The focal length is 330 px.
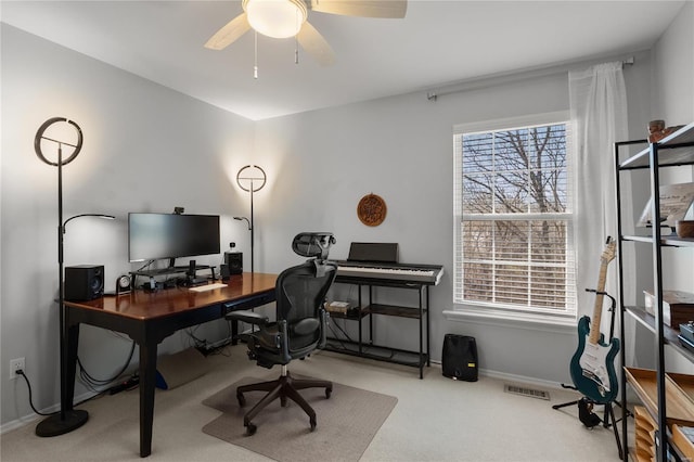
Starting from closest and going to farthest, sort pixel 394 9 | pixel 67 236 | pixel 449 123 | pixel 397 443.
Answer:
pixel 394 9 → pixel 397 443 → pixel 67 236 → pixel 449 123

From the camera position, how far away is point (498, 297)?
2.92 meters

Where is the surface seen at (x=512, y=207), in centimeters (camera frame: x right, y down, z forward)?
(144, -20, 287)

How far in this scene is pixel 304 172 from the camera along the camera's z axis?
3793mm

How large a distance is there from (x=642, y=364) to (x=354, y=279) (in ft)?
7.37

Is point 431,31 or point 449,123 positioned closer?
point 431,31

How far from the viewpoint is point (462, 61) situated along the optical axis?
2582 millimetres

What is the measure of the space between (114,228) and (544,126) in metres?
3.66

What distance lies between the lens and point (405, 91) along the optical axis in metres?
3.18

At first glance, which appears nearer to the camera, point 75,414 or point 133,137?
point 75,414

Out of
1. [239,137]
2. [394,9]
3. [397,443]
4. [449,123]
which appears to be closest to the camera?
[394,9]

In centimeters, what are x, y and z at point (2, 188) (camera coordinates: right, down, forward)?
(-220, -27, 210)

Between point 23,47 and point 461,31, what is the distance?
291 cm

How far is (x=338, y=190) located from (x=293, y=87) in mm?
1118

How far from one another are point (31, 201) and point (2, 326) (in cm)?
83

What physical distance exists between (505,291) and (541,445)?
1.23m

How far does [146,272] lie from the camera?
258 centimetres

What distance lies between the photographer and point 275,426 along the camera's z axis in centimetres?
212

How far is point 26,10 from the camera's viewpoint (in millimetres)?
1981

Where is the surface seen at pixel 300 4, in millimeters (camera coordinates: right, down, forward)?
(-211, -1037, 1506)

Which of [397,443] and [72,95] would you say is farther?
[72,95]

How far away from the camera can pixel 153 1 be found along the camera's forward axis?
189 cm

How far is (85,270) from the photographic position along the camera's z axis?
2.21 meters
